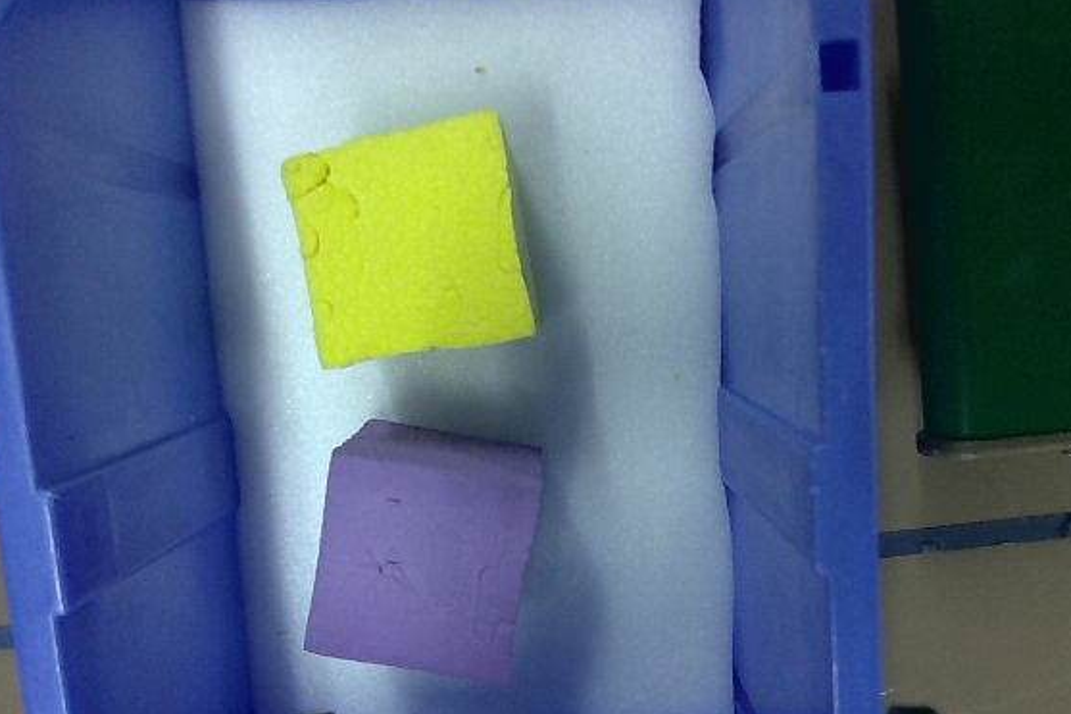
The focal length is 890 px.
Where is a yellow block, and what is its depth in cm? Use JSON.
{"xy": [414, 239], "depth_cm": 22.9}
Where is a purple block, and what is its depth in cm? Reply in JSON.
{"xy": [425, 547], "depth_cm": 24.5}
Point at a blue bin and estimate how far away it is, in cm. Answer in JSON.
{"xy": [106, 433], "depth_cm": 23.0}
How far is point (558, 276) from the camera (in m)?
0.285
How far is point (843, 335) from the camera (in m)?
0.197
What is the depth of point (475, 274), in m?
0.229
